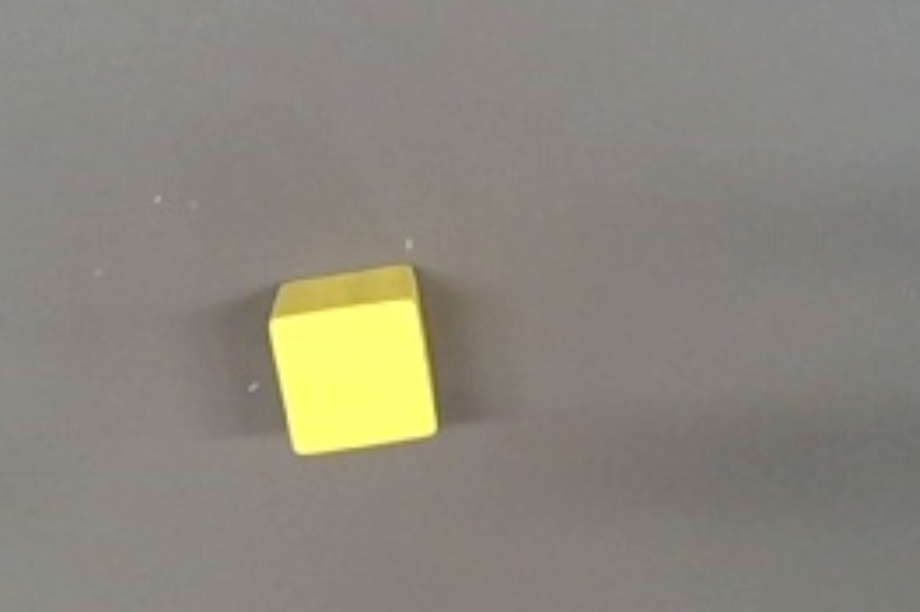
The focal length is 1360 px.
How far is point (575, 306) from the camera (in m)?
0.495
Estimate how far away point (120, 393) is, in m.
0.506
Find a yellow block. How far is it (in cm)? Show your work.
Position in the image: (348, 326)
Opposite edges: (279, 371), (424, 349)
Span in pixels = √((424 - 279)² + (371 - 349)²) = 147 px
Real span ≈ 4.8 cm
Depth = focal length × real span / span in pixels = 1360 × 4.8 / 147 = 44.4 cm
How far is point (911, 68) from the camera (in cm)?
46.9
